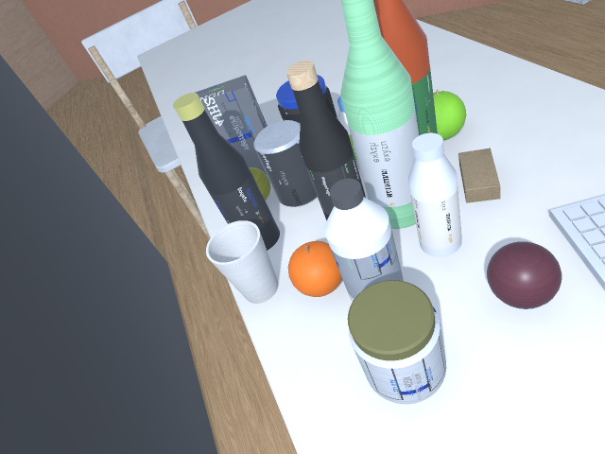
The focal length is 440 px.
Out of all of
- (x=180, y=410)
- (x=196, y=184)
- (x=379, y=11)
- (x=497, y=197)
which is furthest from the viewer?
(x=180, y=410)

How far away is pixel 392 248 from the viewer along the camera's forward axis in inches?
17.96

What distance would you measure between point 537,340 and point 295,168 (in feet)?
1.172

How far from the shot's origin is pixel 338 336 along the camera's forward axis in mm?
494

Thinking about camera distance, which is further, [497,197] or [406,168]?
[497,197]

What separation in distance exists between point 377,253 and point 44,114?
135.8 cm

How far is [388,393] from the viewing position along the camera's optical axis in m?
0.409

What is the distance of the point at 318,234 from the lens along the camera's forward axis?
0.615 m

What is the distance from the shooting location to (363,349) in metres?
0.372

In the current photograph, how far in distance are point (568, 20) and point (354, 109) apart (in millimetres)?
2482

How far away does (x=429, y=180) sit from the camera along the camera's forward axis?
0.451m

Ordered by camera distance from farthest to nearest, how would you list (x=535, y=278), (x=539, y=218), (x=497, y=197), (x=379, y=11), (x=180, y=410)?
1. (x=180, y=410)
2. (x=497, y=197)
3. (x=539, y=218)
4. (x=379, y=11)
5. (x=535, y=278)

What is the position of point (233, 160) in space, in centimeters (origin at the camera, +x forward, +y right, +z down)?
(53.1, -8.3, -8.0)

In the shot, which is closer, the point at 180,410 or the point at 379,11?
the point at 379,11

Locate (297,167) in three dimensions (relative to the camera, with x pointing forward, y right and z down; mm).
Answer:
(616, -7, -82)

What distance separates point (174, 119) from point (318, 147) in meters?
0.620

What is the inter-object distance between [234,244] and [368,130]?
215 mm

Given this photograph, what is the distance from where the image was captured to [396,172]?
0.511 meters

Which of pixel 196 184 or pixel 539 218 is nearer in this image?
pixel 539 218

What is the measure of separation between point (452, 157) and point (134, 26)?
1.497m

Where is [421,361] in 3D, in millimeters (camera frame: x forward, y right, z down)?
(366, 98, 111)

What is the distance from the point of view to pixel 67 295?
92.1 cm

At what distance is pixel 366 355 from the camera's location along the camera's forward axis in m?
0.378
